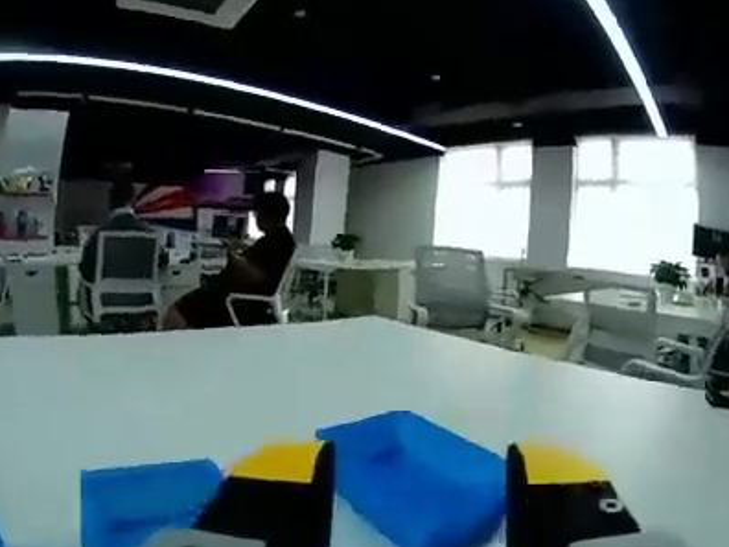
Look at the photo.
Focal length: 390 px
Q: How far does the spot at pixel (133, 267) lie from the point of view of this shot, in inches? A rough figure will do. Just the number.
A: 85
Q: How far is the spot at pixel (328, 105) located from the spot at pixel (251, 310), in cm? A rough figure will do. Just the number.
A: 287
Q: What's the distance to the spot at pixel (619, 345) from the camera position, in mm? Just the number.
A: 1624
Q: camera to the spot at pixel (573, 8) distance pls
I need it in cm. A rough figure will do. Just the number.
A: 191
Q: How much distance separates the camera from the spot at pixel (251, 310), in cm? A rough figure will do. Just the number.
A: 215
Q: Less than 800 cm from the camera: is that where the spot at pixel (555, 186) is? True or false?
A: True
